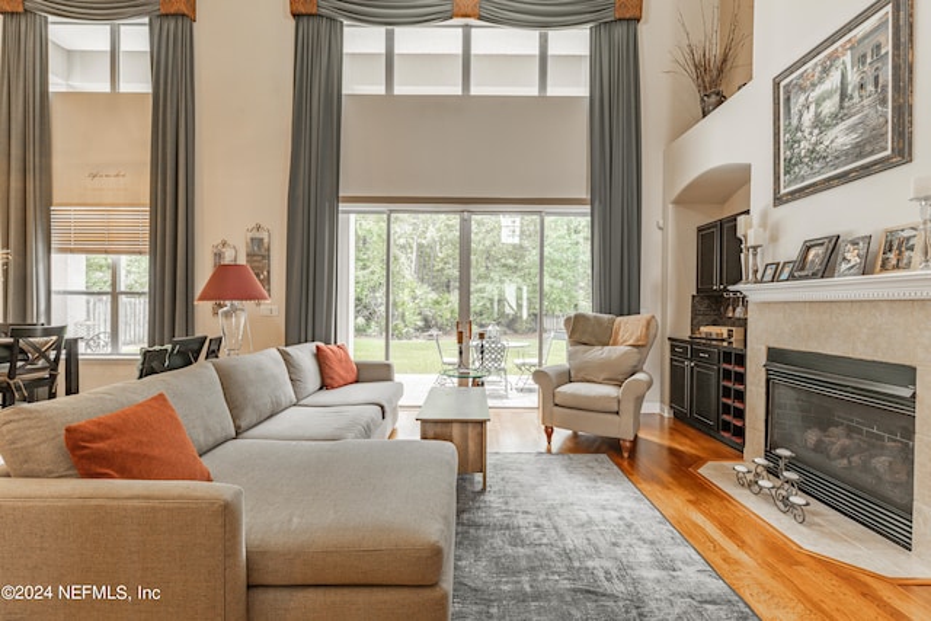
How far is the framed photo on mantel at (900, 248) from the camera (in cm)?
247.3
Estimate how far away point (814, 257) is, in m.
3.04
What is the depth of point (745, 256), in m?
3.86
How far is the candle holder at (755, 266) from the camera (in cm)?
368.8
